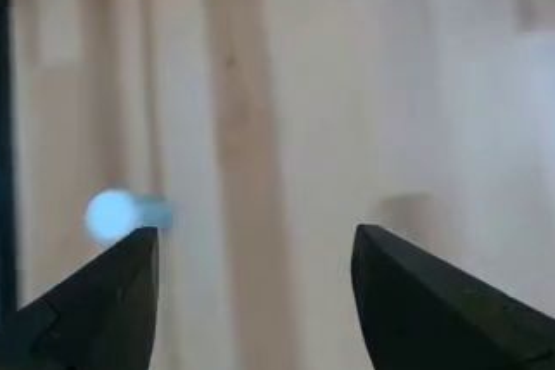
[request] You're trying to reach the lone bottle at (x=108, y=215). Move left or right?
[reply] left
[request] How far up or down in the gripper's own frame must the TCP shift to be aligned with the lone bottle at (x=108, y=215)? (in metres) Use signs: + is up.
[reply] -0.08
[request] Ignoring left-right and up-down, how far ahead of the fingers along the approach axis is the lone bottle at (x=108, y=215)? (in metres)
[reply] 0.16
